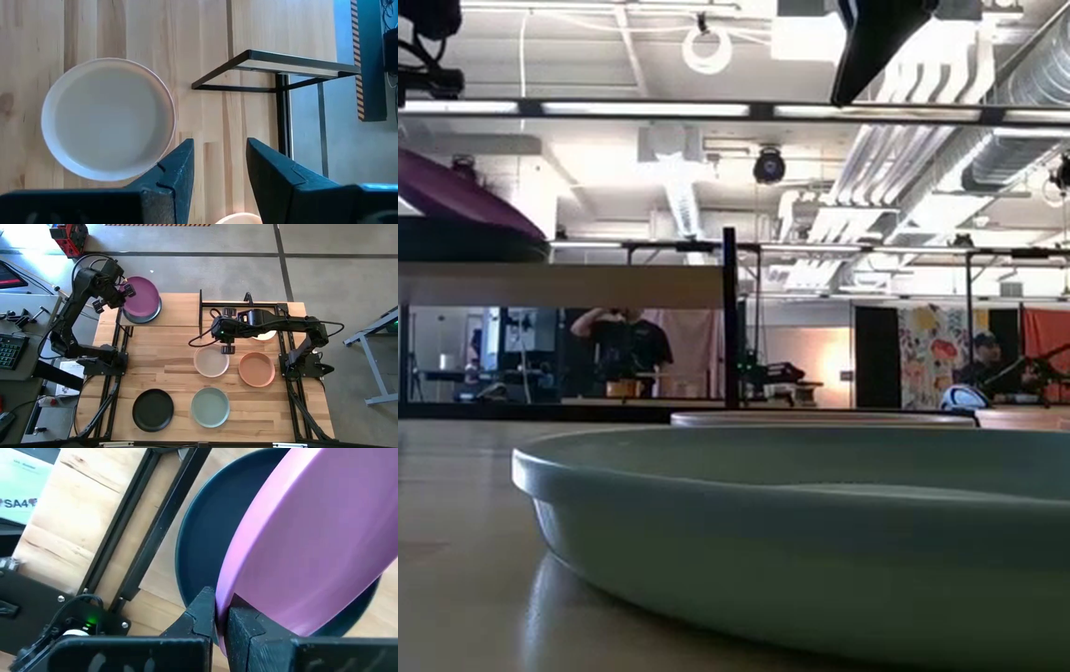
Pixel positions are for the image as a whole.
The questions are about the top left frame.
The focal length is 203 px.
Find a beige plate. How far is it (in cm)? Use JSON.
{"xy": [109, 118], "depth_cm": 31.9}
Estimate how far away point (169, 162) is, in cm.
7.5
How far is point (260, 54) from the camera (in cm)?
22.3
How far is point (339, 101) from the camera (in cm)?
182.7
